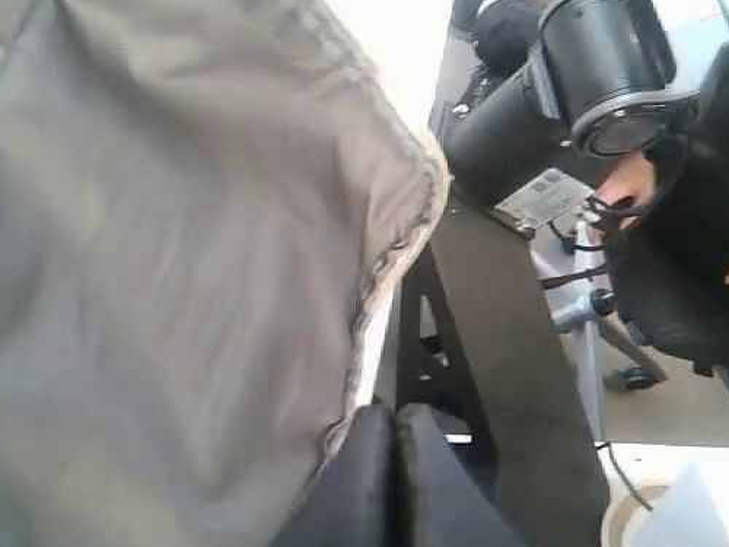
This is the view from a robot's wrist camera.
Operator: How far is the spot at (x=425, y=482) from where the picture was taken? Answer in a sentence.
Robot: In this image, the depth of the spot at (x=425, y=482) is roughly 90mm.
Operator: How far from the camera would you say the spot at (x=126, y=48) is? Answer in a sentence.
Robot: The z-distance from the camera to the spot at (x=126, y=48) is 289mm.
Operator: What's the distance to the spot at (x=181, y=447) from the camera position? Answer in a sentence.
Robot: From the lens, the spot at (x=181, y=447) is about 271mm away.
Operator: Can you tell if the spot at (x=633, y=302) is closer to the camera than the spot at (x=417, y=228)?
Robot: No
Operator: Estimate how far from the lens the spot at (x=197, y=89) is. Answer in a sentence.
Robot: Looking through the camera, the spot at (x=197, y=89) is about 303mm away.
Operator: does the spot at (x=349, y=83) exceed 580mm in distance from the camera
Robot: No
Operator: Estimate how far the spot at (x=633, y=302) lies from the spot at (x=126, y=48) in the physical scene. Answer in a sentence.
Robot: The segment joining the spot at (x=126, y=48) and the spot at (x=633, y=302) has a length of 1044mm.
